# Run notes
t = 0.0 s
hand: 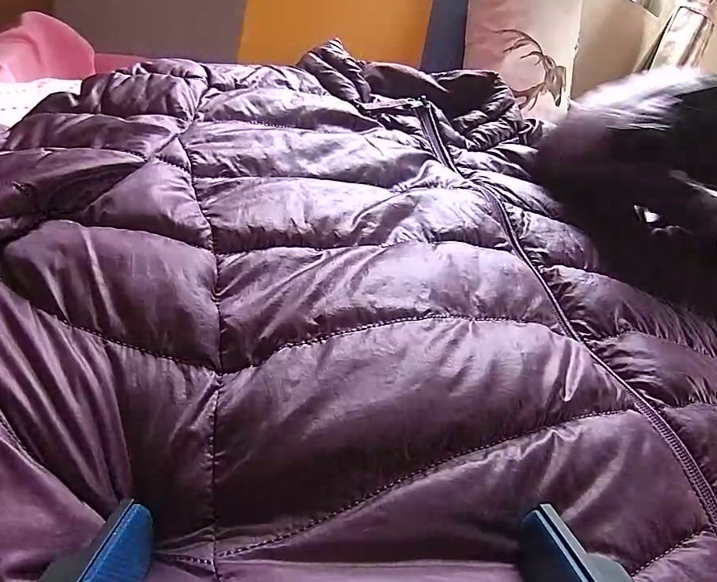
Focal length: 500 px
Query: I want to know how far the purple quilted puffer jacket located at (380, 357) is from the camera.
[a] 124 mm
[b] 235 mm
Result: [a] 124 mm
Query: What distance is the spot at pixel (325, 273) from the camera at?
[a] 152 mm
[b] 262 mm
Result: [a] 152 mm
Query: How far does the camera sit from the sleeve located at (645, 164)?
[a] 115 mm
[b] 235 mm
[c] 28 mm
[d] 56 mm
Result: [b] 235 mm
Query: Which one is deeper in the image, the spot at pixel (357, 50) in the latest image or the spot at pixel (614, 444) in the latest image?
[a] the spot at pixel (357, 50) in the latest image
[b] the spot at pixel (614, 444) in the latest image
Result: [a] the spot at pixel (357, 50) in the latest image
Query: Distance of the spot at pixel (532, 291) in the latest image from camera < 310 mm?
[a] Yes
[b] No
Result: [a] Yes
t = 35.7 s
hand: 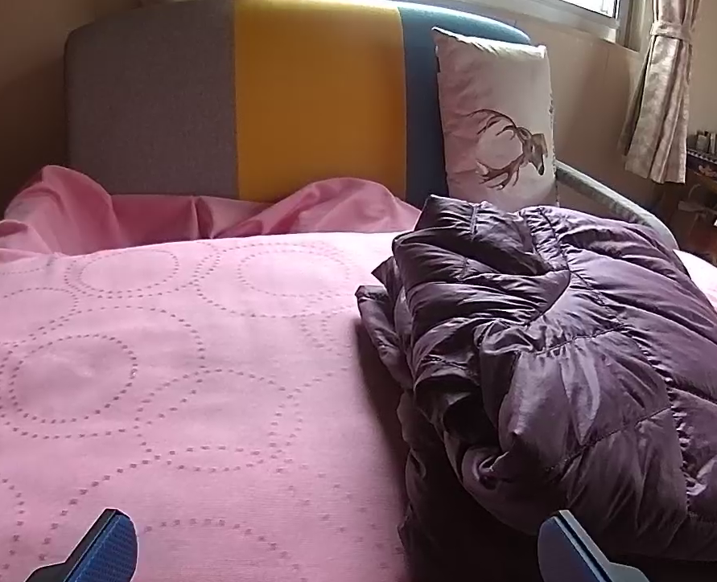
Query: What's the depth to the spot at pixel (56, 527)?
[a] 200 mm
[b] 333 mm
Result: [a] 200 mm
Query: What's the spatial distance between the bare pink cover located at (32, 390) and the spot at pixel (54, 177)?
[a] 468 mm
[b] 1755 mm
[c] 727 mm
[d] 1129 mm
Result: [c] 727 mm
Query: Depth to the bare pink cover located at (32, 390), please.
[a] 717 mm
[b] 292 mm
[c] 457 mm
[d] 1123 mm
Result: [b] 292 mm
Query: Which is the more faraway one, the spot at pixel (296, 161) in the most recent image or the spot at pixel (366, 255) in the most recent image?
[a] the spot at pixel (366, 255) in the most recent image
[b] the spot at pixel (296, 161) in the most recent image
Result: [b] the spot at pixel (296, 161) in the most recent image
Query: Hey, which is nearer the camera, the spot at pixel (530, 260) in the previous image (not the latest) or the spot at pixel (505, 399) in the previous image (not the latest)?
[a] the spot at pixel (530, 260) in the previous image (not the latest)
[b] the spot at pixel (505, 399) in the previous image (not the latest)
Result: [b] the spot at pixel (505, 399) in the previous image (not the latest)
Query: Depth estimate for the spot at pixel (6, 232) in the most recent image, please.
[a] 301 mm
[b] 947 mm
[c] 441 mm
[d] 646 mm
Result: [d] 646 mm
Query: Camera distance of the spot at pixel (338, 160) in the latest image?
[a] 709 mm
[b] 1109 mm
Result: [b] 1109 mm
